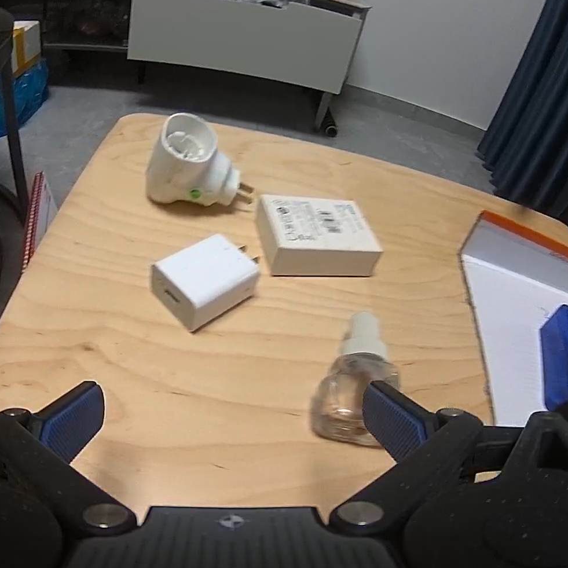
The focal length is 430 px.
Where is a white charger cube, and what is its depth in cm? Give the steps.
Position in the image: (204, 282)
Endpoints: (163, 304), (245, 253)
Size in pixels = √((245 − 163)² + (304 − 253)²) = 97 px
Physical size ≈ 5.3 cm
Depth = focal length × physical size / size in pixels = 430 × 5.3 / 97 = 23.5 cm
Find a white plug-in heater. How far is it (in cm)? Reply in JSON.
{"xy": [186, 160], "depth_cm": 25.3}
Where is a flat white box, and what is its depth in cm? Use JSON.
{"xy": [318, 234], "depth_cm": 26.2}
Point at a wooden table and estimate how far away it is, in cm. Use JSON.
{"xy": [132, 378], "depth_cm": 20.2}
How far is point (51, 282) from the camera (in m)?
0.232
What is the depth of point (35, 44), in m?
0.958
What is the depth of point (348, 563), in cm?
4.8
